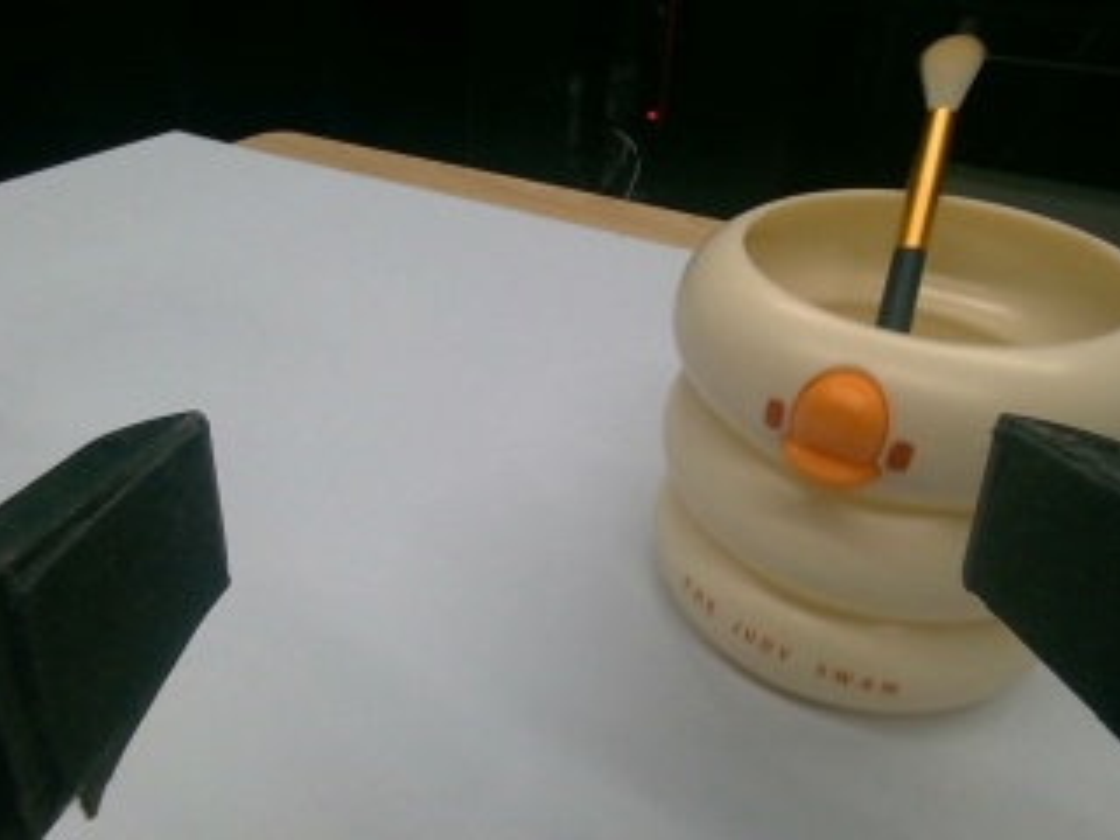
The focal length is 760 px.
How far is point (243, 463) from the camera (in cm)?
26.6
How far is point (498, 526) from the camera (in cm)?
23.8
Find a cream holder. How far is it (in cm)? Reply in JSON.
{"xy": [834, 411], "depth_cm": 13.3}
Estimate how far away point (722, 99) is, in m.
1.725
